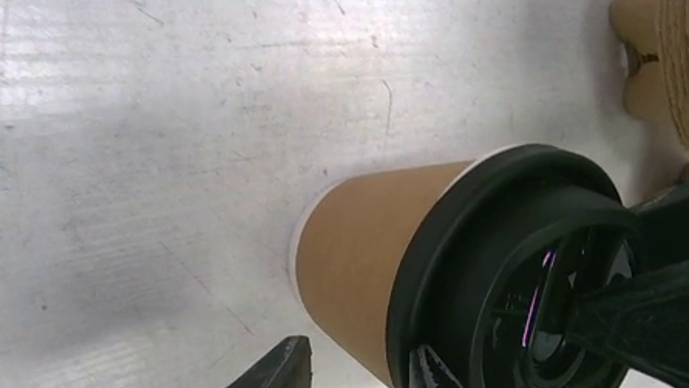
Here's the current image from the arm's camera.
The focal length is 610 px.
If this photo were printed on thin paper and viewed from the front, which side would the lid at column 527, row 309 be on, left or right?
Answer:
Right.
A person faces the camera. To push the cup at column 357, row 263 toward the lid at column 527, row 309, which way should they slide it, their right or left?
Answer:
Left.
